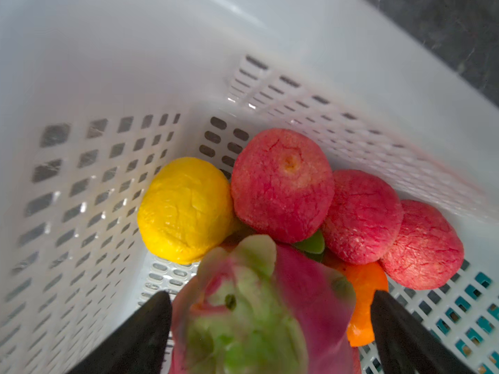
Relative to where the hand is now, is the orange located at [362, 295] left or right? right
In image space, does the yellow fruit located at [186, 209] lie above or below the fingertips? above
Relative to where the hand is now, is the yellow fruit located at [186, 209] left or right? left
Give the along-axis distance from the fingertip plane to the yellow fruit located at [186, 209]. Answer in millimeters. around 33 mm
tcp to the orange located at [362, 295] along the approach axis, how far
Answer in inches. around 1.6 in
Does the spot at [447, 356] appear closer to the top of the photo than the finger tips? no
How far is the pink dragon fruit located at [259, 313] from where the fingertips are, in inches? around 0.6 in
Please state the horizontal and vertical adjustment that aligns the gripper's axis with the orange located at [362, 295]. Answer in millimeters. right by 62 mm, down by 49 mm
